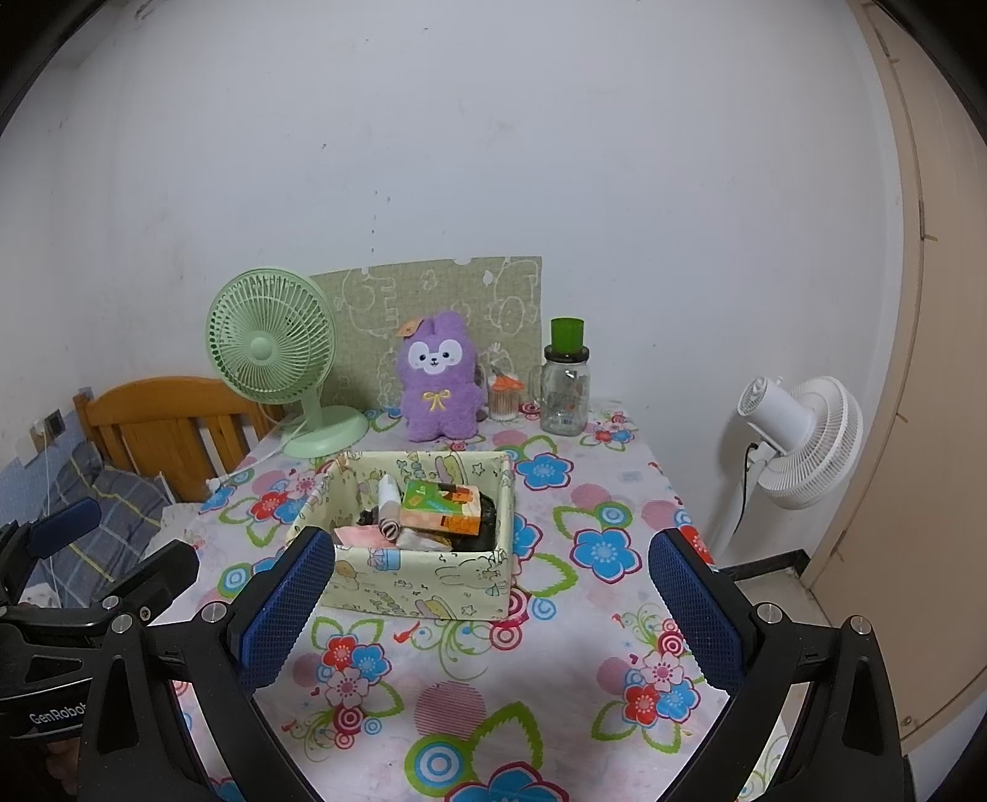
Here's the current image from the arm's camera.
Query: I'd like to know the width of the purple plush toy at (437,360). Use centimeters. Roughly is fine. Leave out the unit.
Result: 12
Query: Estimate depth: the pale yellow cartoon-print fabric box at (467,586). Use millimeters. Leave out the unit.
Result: 294
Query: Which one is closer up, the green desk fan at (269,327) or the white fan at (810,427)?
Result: green desk fan
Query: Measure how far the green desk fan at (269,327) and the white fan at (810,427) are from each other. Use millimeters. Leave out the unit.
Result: 945
